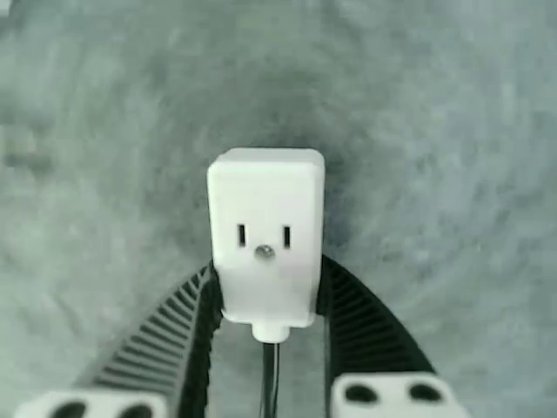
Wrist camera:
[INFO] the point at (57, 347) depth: 14 centimeters
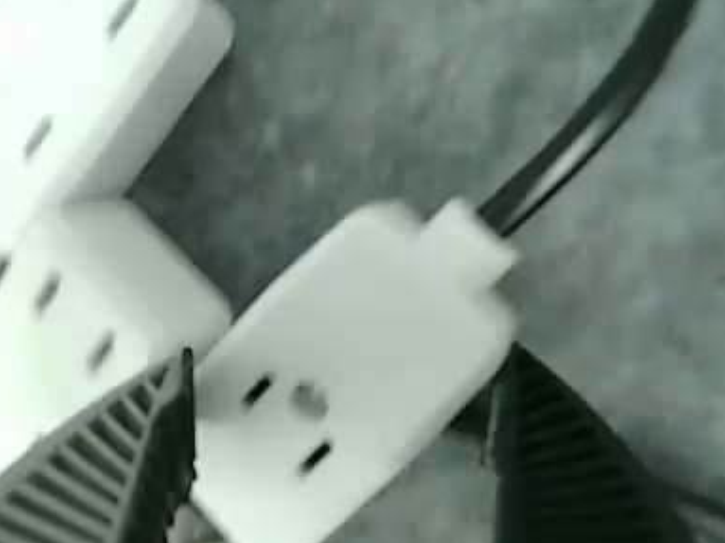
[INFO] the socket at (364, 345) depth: 11 centimeters
